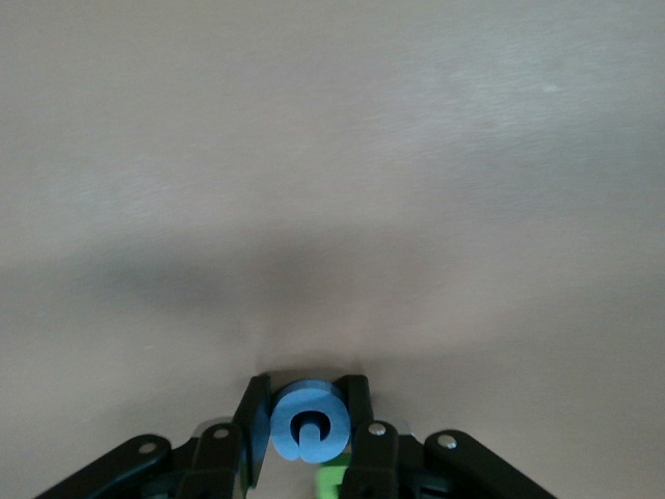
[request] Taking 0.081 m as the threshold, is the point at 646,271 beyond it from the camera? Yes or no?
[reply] yes
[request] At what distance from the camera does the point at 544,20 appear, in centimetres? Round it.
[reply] 13 cm
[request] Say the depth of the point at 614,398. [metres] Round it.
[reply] 0.15 m
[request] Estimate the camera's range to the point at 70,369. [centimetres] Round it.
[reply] 16 cm
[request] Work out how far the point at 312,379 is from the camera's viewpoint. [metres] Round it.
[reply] 0.16 m
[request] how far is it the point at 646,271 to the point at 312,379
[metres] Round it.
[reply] 0.13 m
